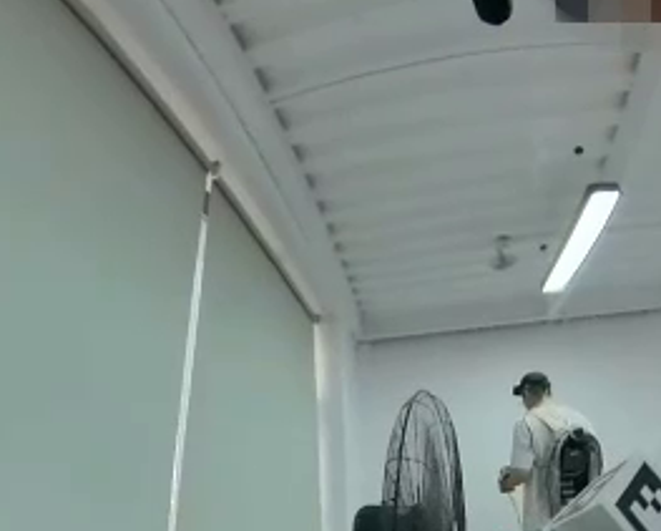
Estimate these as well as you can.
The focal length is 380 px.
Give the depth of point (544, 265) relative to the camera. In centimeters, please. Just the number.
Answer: 323.5
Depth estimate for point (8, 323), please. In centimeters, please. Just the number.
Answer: 60.5
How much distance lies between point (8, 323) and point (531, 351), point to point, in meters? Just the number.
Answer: 4.050
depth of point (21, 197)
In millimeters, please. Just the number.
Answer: 711
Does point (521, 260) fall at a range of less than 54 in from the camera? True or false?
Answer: False
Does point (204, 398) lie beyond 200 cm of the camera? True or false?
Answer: False
